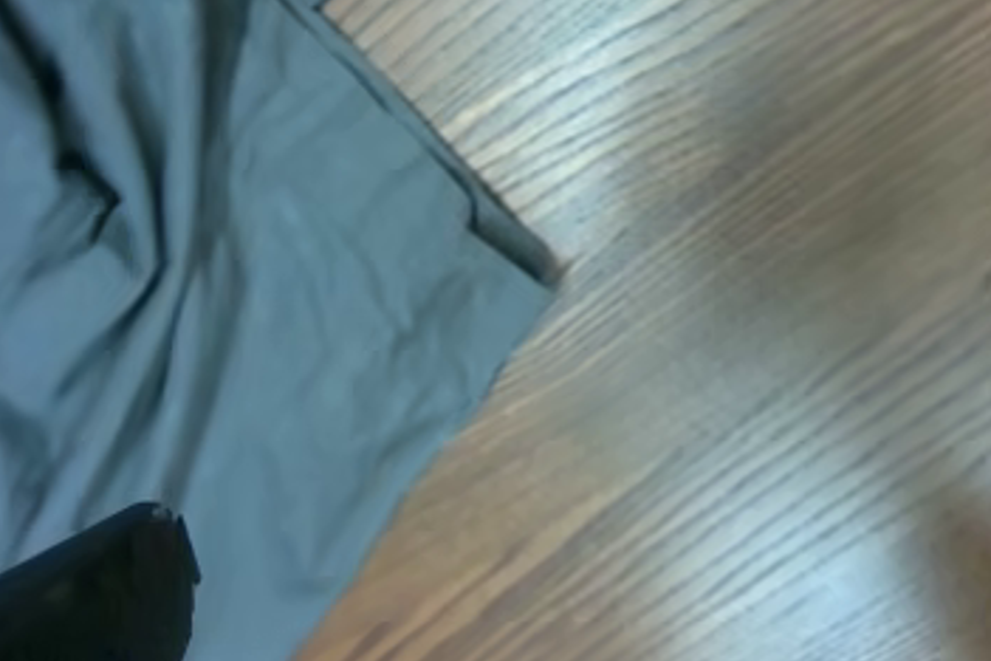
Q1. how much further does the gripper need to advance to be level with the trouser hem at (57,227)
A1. The trouser hem at (57,227): 24cm.

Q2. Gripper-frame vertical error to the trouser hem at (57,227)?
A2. Go 7cm down.

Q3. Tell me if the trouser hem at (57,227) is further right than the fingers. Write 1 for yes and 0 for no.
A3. 0

